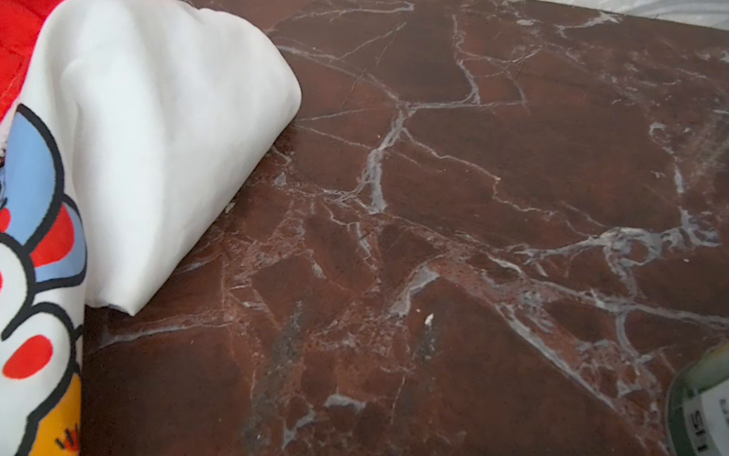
Between the point at (674,70) and the point at (642,418), what's closest to the camera? the point at (642,418)
Which one is deeper in the image, the point at (171,423) or the point at (308,86)? the point at (308,86)
Check which of the point at (196,241) and the point at (465,184) is farther from the camera. the point at (465,184)
